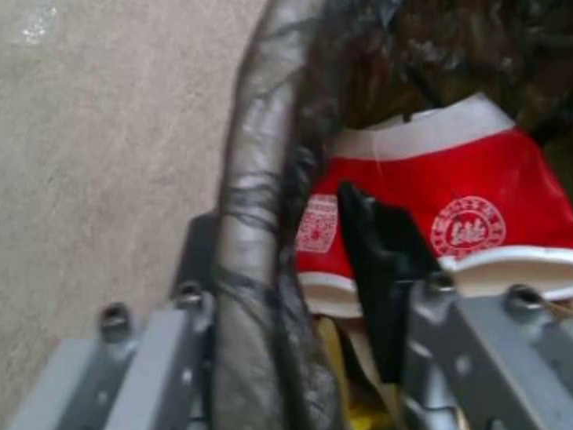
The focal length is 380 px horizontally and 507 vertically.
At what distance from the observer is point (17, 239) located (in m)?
0.331

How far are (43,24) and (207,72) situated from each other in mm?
193

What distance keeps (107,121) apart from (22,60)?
11.7cm

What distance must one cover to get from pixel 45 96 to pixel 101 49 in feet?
0.227

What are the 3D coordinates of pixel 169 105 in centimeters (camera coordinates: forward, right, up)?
(39.5, -12.4, 8.7)

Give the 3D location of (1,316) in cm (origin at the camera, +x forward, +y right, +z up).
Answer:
(31.3, -24.5, -6.6)

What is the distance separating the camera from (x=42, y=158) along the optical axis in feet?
1.165

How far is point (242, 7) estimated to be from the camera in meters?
0.438

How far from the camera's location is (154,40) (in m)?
0.413

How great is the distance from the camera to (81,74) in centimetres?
38.9

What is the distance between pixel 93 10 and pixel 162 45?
0.091 m

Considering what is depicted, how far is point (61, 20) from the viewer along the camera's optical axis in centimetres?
41.1

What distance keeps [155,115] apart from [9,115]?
0.145m

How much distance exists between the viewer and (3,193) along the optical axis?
13.33 inches

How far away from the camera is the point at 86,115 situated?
0.374m

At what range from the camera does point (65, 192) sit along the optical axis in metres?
0.353

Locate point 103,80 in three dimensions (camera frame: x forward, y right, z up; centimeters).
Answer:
(38.9, -19.4, 10.7)
